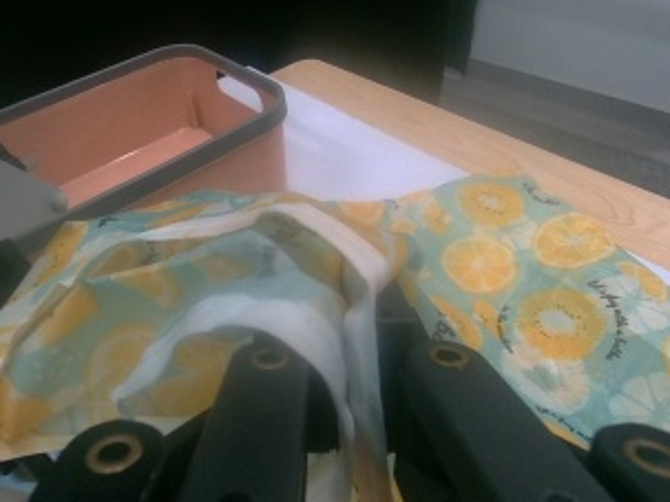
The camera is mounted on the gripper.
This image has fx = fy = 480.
[request] Quick one: depth of point <505, 217>?
A) 6 inches
B) 20 inches
C) 14 inches
D) 9 inches
[reply] C) 14 inches
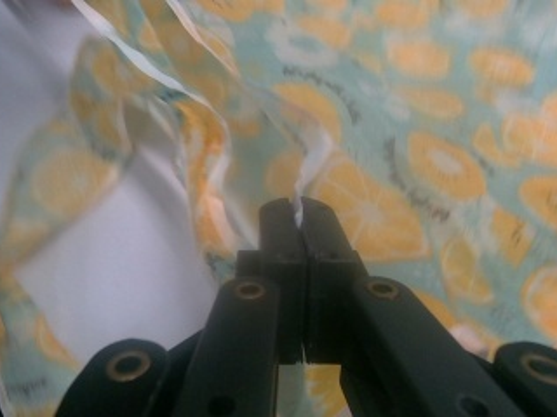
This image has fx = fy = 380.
[request] Quick one: depth of the bag seen at <455, 131>?
A) 9 inches
B) 19 inches
C) 28 inches
D) 14 inches
[reply] A) 9 inches
